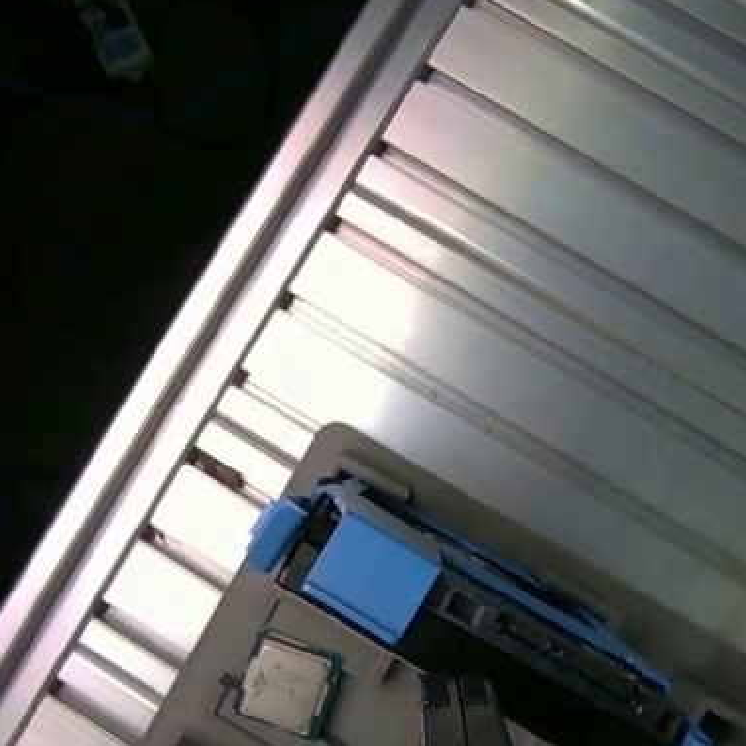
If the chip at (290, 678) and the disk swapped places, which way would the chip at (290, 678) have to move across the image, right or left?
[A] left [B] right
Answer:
[B] right
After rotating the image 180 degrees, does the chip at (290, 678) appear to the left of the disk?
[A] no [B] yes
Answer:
[A] no
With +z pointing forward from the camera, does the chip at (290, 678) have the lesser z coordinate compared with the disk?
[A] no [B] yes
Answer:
[A] no
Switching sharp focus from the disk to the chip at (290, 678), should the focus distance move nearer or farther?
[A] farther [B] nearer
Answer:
[A] farther
